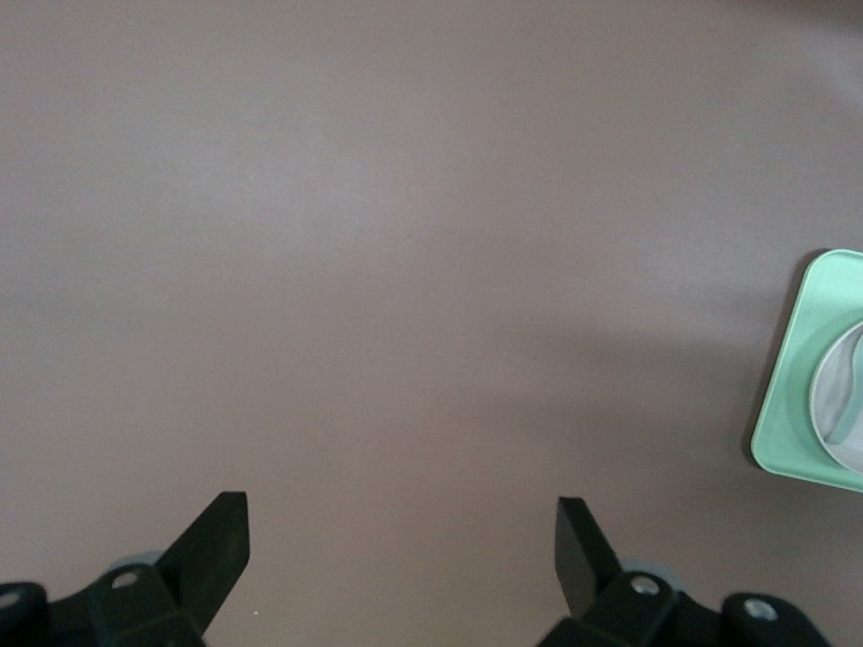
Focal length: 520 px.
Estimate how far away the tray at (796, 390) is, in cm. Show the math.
Real size ≈ 24.8 cm
Edges: (807, 268), (807, 479)
Size in pixels = 479 - 268 = 211 px
Distance = focal length · real size / size in pixels = 520 · 24.8 / 211 = 61.1 cm
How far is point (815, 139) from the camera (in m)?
0.569
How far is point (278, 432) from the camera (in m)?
0.626
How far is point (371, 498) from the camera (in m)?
0.634
